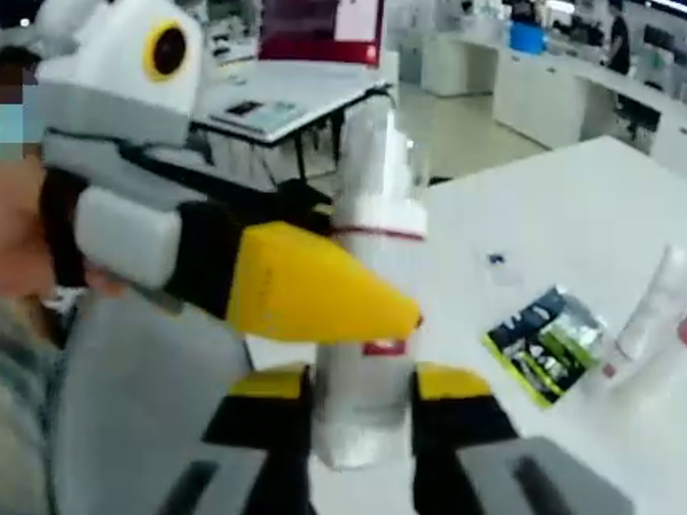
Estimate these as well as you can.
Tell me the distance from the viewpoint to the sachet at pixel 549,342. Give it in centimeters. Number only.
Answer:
32.5
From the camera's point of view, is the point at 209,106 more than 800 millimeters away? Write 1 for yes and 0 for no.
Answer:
0
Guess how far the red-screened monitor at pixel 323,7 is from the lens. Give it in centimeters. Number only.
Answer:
48.3
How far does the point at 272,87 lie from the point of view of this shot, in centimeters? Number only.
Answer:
49.2
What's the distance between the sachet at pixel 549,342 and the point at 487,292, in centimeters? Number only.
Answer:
10.6
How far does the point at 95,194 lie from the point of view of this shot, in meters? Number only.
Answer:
0.074
